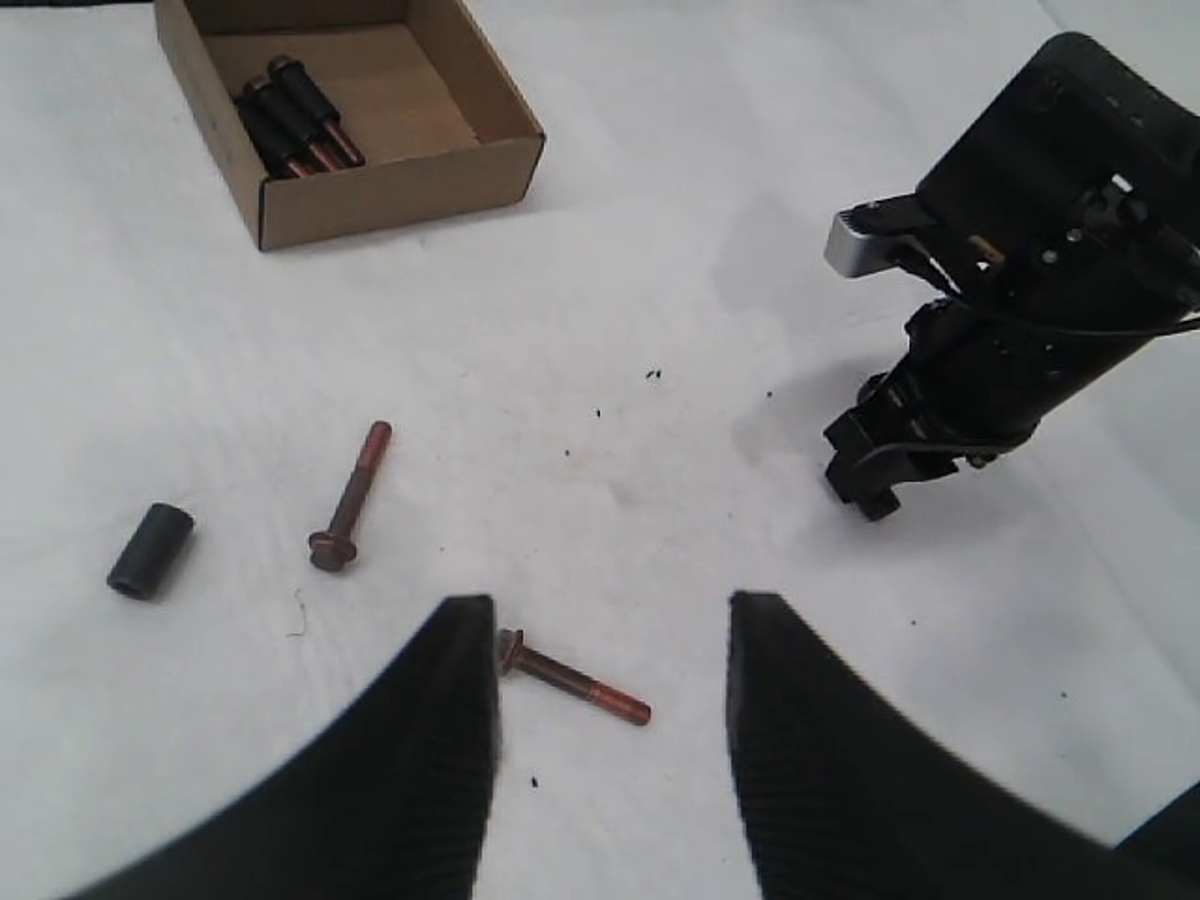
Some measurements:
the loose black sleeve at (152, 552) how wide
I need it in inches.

That'd be about 0.7 in.

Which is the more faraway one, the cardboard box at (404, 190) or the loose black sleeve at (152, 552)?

The cardboard box sits farther back.

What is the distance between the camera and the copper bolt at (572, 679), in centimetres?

That's 39.1 cm.

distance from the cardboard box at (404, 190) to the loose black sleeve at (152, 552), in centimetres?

Straight line: 21.4 cm.

